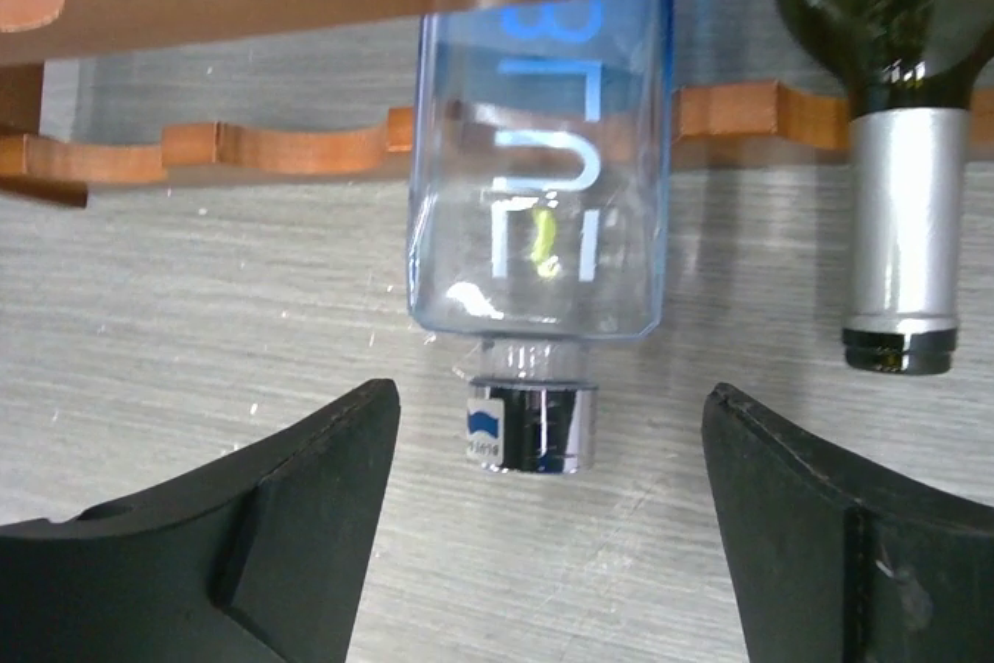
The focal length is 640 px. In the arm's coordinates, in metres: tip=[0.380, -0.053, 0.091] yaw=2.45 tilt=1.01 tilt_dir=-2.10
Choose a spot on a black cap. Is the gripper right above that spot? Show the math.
Black cap: at (906, 354)
Where the gripper would land: (559, 394)
Offset right in the image ~ 0.087 m
Offset up in the image ~ 0.010 m
Image right, in the arm's axes = (cos(yaw), sin(yaw)) = (cos(2.45), sin(2.45)) = (-0.770, 0.638)
Image up, in the arm's axes = (-sin(yaw), cos(yaw)) = (-0.638, -0.770)
Move = offset right * image right + offset up * image up = 0.087 * (-0.770, 0.638) + 0.010 * (-0.638, -0.770) = (-0.073, 0.048) m
Target = tip + move = (0.380, -0.053) + (-0.073, 0.048) = (0.307, -0.005) m
Length of the move = sqrt((-0.073)**2 + 0.048**2) = 0.087 m
Lined up (within 0.02 m)? 0.087 >= 0.02, so no
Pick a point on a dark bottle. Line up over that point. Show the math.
Dark bottle: at (901, 25)
Where the gripper would land: (559, 394)
Offset right in the image ~ 0.085 m
Offset up in the image ~ 0.087 m
Image right, in the arm's axes = (cos(yaw), sin(yaw)) = (cos(2.45), sin(2.45)) = (-0.770, 0.638)
Image up, in the arm's axes = (-sin(yaw), cos(yaw)) = (-0.638, -0.770)
Move = offset right * image right + offset up * image up = 0.085 * (-0.770, 0.638) + 0.087 * (-0.638, -0.770) = (-0.121, -0.013) m
Target = tip + move = (0.380, -0.053) + (-0.121, -0.013) = (0.259, -0.066) m
Length of the move = sqrt((-0.121)**2 + (-0.013)**2) = 0.122 m
Lined up before moving (within 0.02 m)? 0.122 >= 0.02, so no
